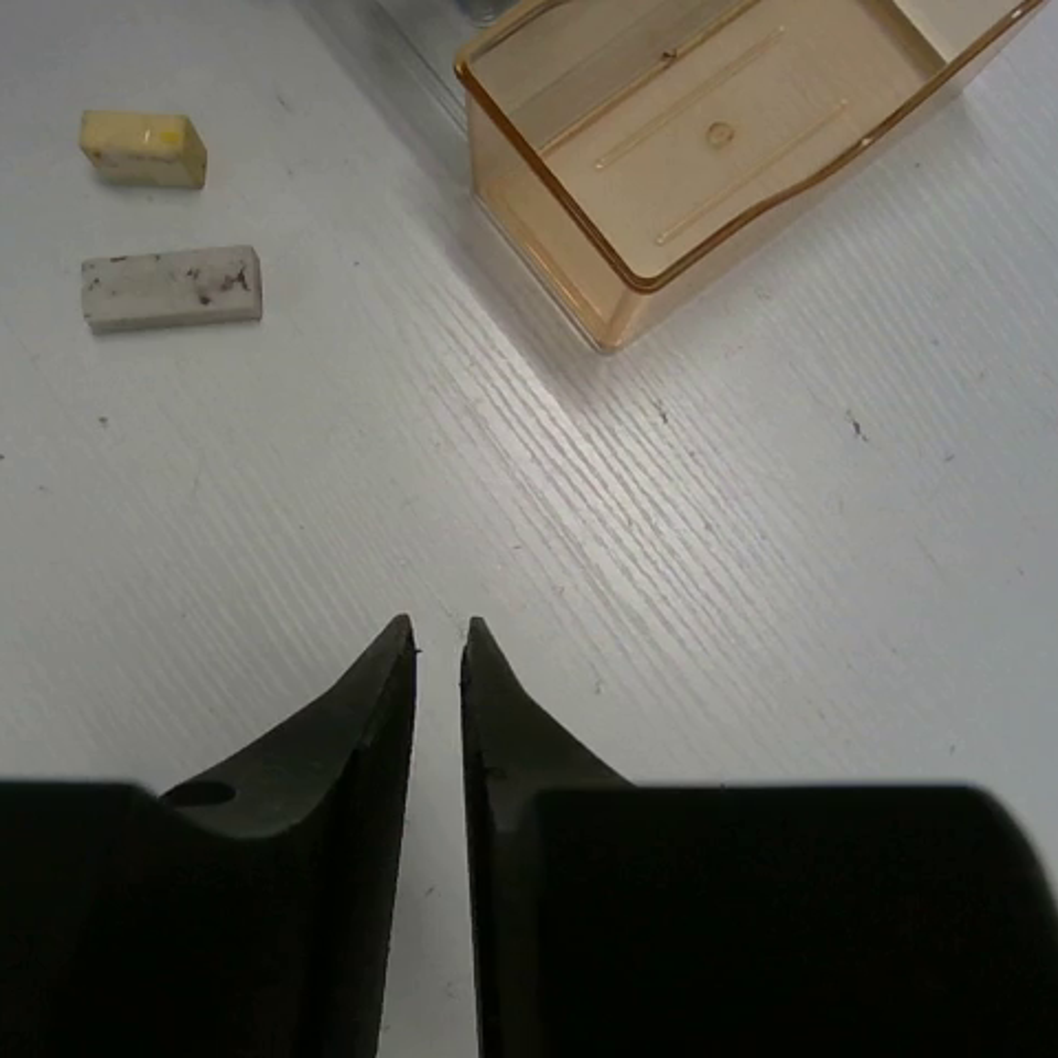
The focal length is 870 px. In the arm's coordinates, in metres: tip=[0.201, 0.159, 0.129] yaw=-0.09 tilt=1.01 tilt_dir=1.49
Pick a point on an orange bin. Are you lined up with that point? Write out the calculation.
Orange bin: pixel (695, 122)
Going straight down, the gripper lands at: (456, 644)
Gap right in the image ≈ 0.076 m
Gap up in the image ≈ 0.171 m
Image right, in the arm's axes = (cos(yaw), sin(yaw)) = (cos(-0.09), sin(-0.09)) = (0.996, -0.090)
Image up, in the arm's axes = (-sin(yaw), cos(yaw)) = (0.090, 0.996)
Move = gap right * image right + gap up * image up = 0.076 * (0.996, -0.090) + 0.171 * (0.090, 0.996) = (0.091, 0.163) m
Target = tip + move = (0.201, 0.159) + (0.091, 0.163) = (0.292, 0.322) m
Length of the move = sqrt(0.091^2 + 0.163^2) = 0.187 m
Lined up (within 0.02 m)? 0.187 >= 0.02, so no
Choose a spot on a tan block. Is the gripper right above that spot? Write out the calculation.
Tan block: pixel (139, 148)
Going straight down, the gripper lands at: (456, 644)
Gap right in the image ≈ -0.098 m
Gap up in the image ≈ 0.149 m
Image right, in the arm's axes = (cos(yaw), sin(yaw)) = (cos(-0.09), sin(-0.09)) = (0.996, -0.090)
Image up, in the arm's axes = (-sin(yaw), cos(yaw)) = (0.090, 0.996)
Move = gap right * image right + gap up * image up = -0.098 * (0.996, -0.090) + 0.149 * (0.090, 0.996) = (-0.084, 0.157) m
Target = tip + move = (0.201, 0.159) + (-0.084, 0.157) = (0.117, 0.316) m
Length of the move = sqrt((-0.084)^2 + 0.157^2) = 0.178 m
Lined up (within 0.02 m)? 0.178 >= 0.02, so no
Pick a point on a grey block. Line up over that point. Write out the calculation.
Grey block: pixel (170, 289)
Going straight down, the gripper lands at: (456, 644)
Gap right in the image ≈ -0.089 m
Gap up in the image ≈ 0.107 m
Image right, in the arm's axes = (cos(yaw), sin(yaw)) = (cos(-0.09), sin(-0.09)) = (0.996, -0.090)
Image up, in the arm's axes = (-sin(yaw), cos(yaw)) = (0.090, 0.996)
Move = gap right * image right + gap up * image up = -0.089 * (0.996, -0.090) + 0.107 * (0.090, 0.996) = (-0.079, 0.115) m
Target = tip + move = (0.201, 0.159) + (-0.079, 0.115) = (0.122, 0.274) m
Length of the move = sqrt((-0.079)^2 + 0.115^2) = 0.140 m
Lined up to begin with (within 0.02 m)? 0.140 >= 0.02, so no
